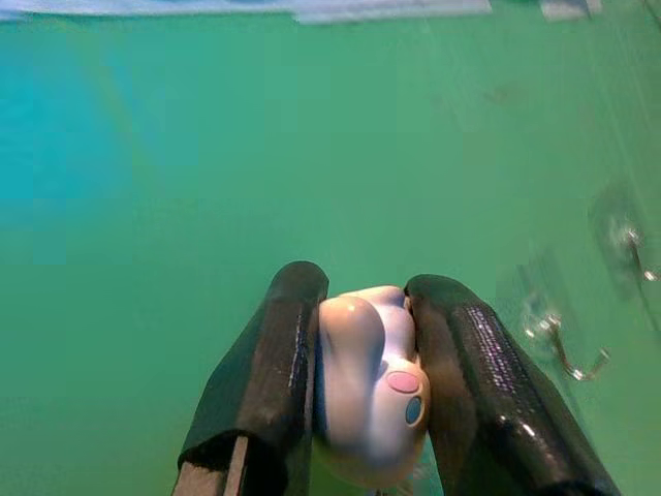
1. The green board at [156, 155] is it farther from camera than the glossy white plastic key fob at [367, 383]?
Yep.
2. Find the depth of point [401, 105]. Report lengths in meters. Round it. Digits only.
0.15
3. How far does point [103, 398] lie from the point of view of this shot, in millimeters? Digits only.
88
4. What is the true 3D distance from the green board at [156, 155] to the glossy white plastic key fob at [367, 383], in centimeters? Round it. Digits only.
7
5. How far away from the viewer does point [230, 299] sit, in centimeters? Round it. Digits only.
10
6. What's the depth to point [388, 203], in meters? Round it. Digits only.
0.14
